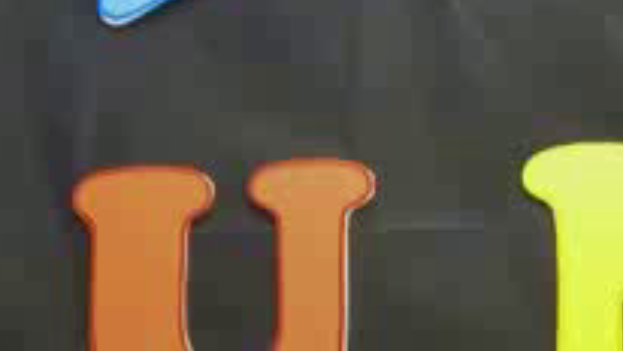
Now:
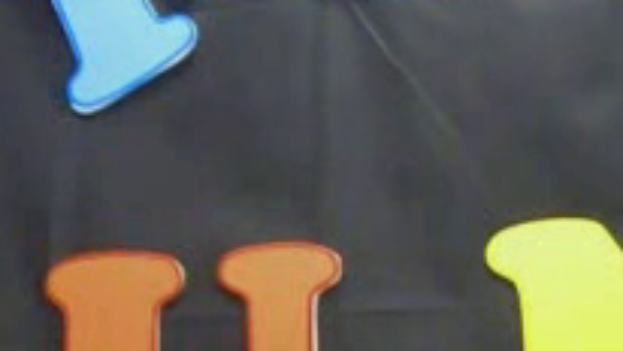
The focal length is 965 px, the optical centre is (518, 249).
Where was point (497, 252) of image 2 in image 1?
[533, 174]
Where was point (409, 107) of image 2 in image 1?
[448, 24]
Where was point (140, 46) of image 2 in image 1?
out of view
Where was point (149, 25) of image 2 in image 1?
out of view
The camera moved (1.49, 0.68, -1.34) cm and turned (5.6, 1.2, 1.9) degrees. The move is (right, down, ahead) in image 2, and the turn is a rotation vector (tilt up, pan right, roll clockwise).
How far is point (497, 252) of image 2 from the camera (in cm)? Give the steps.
In image 1: (533, 174)
Lens distortion: too large to triangulate
Depth ≈ 92.5 cm
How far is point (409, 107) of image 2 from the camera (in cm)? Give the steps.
In image 1: (448, 24)
Lens distortion: too large to triangulate
Depth ≈ 97.7 cm
